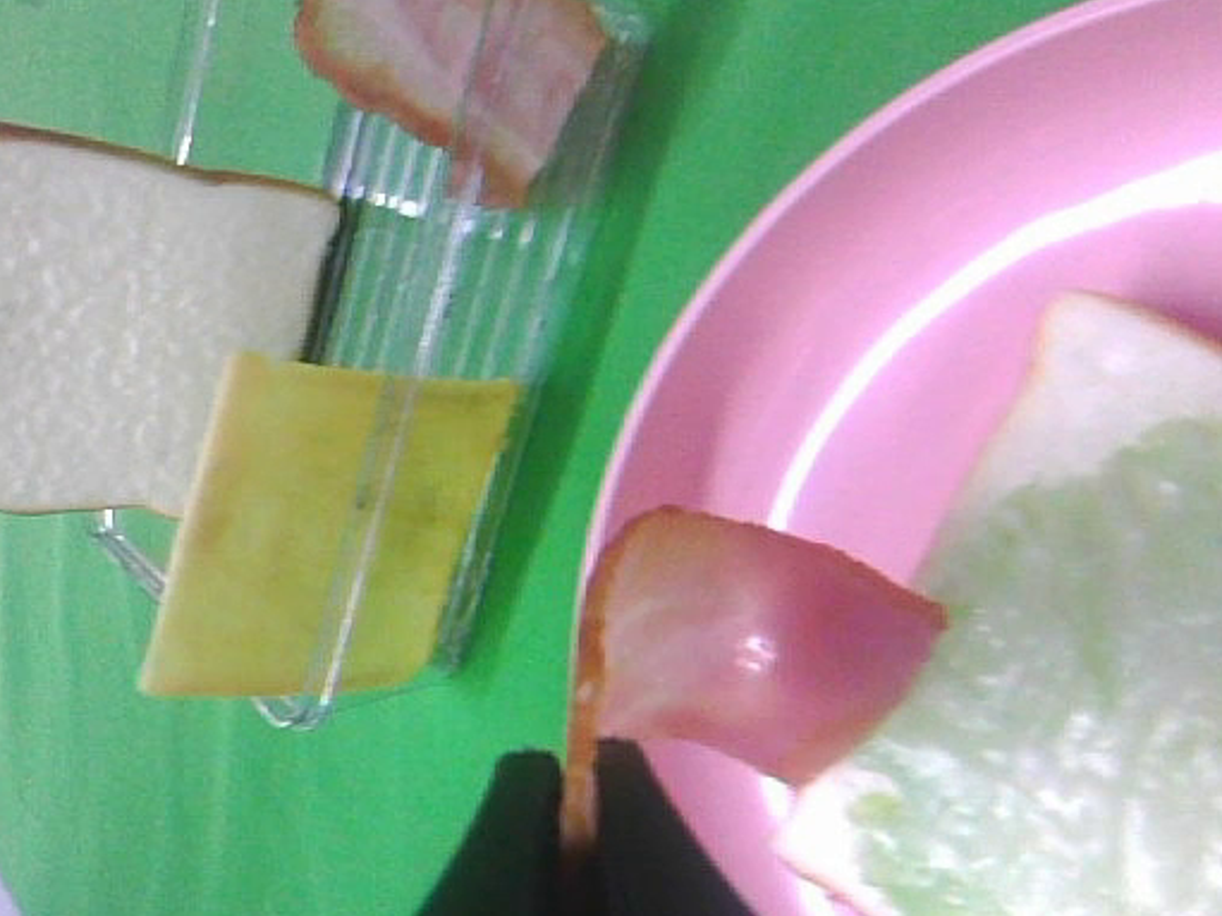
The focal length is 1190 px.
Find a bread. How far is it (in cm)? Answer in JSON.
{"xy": [17, 304], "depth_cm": 30.4}
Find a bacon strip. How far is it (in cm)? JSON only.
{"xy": [395, 51], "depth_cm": 22.1}
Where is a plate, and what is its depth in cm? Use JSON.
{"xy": [1117, 149], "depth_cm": 18.9}
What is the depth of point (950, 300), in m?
0.208
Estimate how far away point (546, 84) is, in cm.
25.4
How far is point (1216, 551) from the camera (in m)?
0.160
